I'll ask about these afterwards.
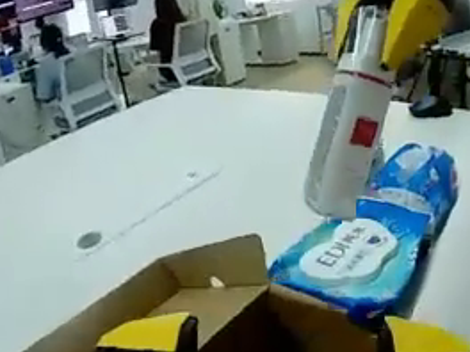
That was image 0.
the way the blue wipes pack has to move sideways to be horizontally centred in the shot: left.
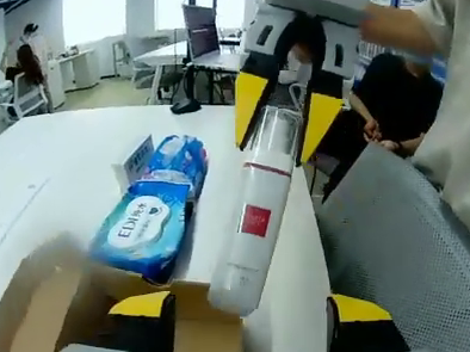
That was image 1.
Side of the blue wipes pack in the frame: left.
